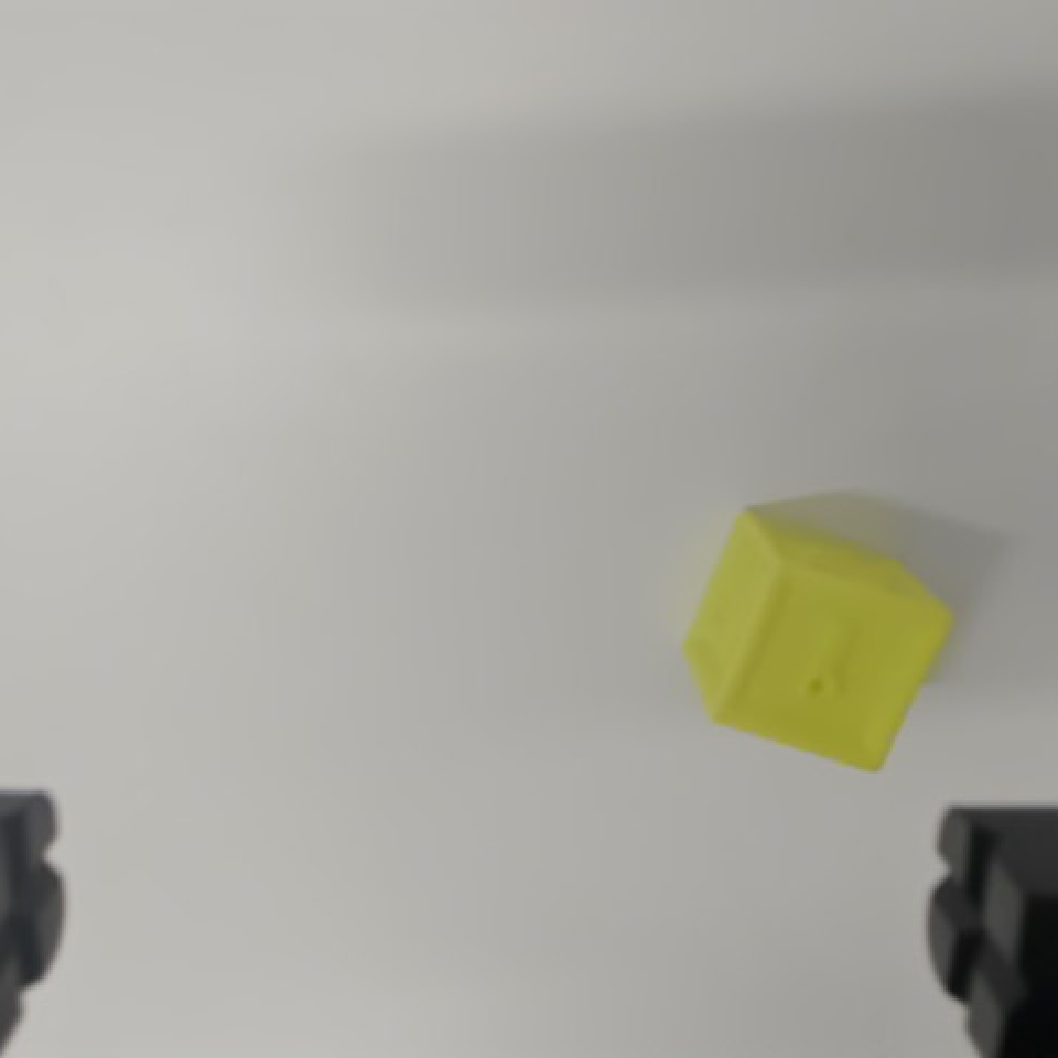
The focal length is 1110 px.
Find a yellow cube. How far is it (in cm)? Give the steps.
Location: (816, 640)
Edge pixels: (705, 592), (916, 693)
Size in pixels = sqrt((916 - 705)^2 + (693 - 592)^2) = 234 px
Actual size ≈ 7.0 cm
Distance from the camera = focal length * actual size / size in pixels = 1110 * 7.0 / 234 = 33.2 cm
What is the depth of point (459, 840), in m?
0.401
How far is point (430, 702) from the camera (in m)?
0.385
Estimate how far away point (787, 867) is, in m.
0.407
